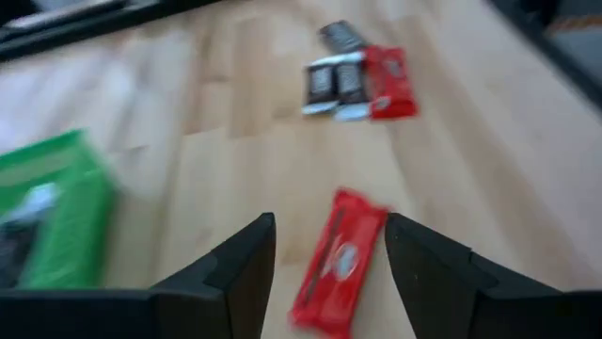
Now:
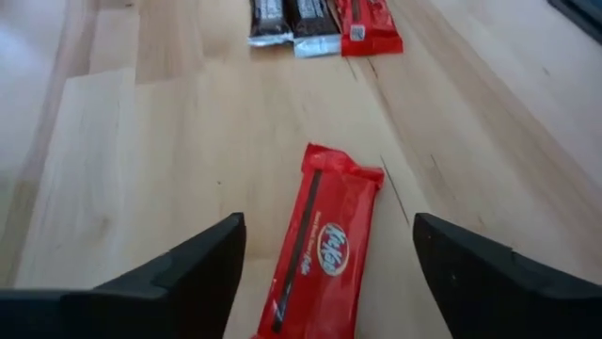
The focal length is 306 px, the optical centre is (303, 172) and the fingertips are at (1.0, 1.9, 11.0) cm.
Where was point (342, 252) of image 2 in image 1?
[351, 264]
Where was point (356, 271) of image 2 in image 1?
[358, 277]
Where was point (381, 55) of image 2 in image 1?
[400, 118]
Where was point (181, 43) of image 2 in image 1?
[258, 109]
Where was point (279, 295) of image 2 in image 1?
[307, 285]
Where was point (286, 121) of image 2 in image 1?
[326, 170]
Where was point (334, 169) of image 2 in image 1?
[353, 208]
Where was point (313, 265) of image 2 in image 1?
[331, 270]
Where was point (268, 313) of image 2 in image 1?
[300, 296]
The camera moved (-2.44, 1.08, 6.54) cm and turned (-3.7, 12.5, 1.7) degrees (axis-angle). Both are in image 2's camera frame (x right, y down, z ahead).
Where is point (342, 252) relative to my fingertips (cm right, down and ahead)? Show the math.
Same point in image 1: (351, 264)
Lens distortion: small
With the camera's turn undone = (351, 264) rotated by (3.7, -12.5, -1.7) degrees = (286, 241)
Shift in x = 286 - 342 = -56 px
Pixels from centre = 286 - 303 = -17 px
Depth = (focal length * move right - pixels from centre * move ahead) / shift = (306 * (-2.44) - (-17) * 6.54) / (-56) = (-746.64 - (-111.18)) / (-56) = -635.46 / (-56) = 11.3 cm
Right of the camera = (x - centre x) * depth / focal length = (342 - 303) * 11.3 / 306 = 1.4 cm
Down from the camera = (y - centre y) * depth / focal length = (252 - 172) * 11.3 / 306 = 3.0 cm
Offset = (right, down, depth) - fingertips = (1.4, 3.0, 11.3) - (1.0, 1.9, 11.0) = (0.4, 1.1, 0.3) cm
Between the fingers? maybe
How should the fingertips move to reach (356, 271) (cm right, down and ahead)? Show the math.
Same point in image 1: (358, 277)
Lens distortion: small
With the camera's turn undone = (358, 277) rotated by (3.7, -12.5, -1.7) degrees = (293, 253)
Shift in x = 293 - 356 = -63 px
Pixels from centre = 293 - 303 = -10 px
Depth = (focal length * move right - pixels from centre * move ahead) / shift = (306 * (-2.44) - (-10) * 6.54) / (-63) = (-746.64 - (-65.4)) / (-63) = -681.24 / (-63) = 10.8 cm
Right of the camera = (x - centre x) * depth / focal length = (356 - 303) * 10.8 / 306 = 1.9 cm
Down from the camera = (y - centre y) * depth / focal length = (271 - 172) * 10.8 / 306 = 3.5 cm
Offset = (right, down, depth) - fingertips = (1.9, 3.5, 10.8) - (1.0, 1.9, 11.0) = (0.9, 1.6, -0.2) cm
Between the fingers? maybe
